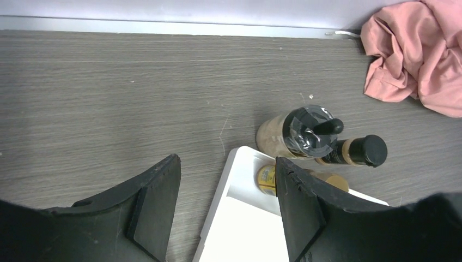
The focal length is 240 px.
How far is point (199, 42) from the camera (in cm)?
36.0
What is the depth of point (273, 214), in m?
0.35
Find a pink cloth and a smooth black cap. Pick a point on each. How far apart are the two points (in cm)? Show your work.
Pink cloth: at (411, 34), depth ≈ 40.4 cm
Smooth black cap: at (368, 150), depth ≈ 29.3 cm
Gap in the image plane ≈ 24.0 cm
Depth gap = 40.4 - 29.3 = 11.1 cm
Total distance = √(gap in the image plane² + depth gap²) = √(24.0² + 11.1²) = 26.4 cm
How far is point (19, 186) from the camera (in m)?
0.28
